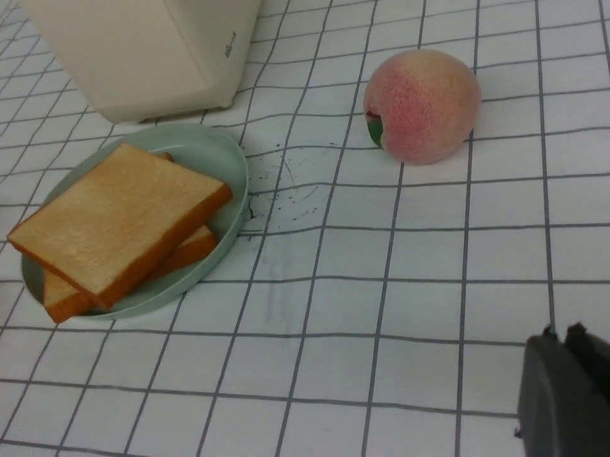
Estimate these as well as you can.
Say the depth of the bread at <116, 216>. Measure in meters. 0.410 metres
Please tell me the depth of the spot at pixel <487, 293> as seen from the camera. Measure in meters. 0.334 metres
How far away does the spot at pixel <164, 162> sit from the point where this was shot? Measure in meters. 0.444 metres
